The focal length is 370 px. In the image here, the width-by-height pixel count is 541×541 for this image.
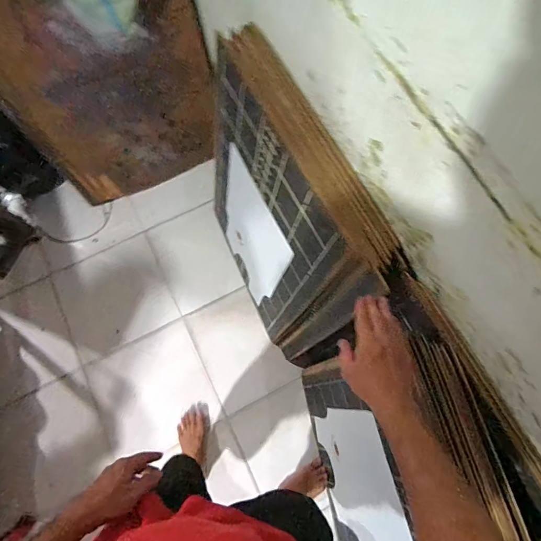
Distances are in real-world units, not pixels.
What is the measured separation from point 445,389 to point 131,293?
121.0 cm

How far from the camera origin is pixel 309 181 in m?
0.71

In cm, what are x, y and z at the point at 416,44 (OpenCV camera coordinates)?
(16.6, -25.7, 42.1)

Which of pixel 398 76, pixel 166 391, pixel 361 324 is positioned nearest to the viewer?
pixel 398 76

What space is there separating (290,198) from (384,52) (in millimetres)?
375

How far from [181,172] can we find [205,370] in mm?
814

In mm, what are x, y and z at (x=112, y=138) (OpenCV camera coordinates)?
(-585, -488, 1373)

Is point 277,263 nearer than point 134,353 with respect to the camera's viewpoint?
Yes

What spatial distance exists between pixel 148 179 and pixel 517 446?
146.9 cm

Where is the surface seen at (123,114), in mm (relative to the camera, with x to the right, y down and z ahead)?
(-522, -554, 1318)

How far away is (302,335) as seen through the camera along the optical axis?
44.80 inches

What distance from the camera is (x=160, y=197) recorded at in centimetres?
156.0

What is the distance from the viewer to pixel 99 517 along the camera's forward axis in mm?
483

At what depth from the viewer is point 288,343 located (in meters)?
1.25

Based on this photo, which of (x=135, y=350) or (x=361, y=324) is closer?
(x=361, y=324)

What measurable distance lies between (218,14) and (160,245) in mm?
835

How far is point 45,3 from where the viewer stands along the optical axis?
0.96 m

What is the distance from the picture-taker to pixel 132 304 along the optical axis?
1449 millimetres

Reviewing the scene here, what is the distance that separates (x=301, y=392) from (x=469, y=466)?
81.6 cm

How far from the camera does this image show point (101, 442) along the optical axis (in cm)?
129.4

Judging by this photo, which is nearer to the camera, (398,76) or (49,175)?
(398,76)

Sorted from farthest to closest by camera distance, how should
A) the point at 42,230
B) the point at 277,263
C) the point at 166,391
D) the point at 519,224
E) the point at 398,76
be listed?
the point at 42,230, the point at 166,391, the point at 277,263, the point at 398,76, the point at 519,224

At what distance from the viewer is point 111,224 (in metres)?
1.55
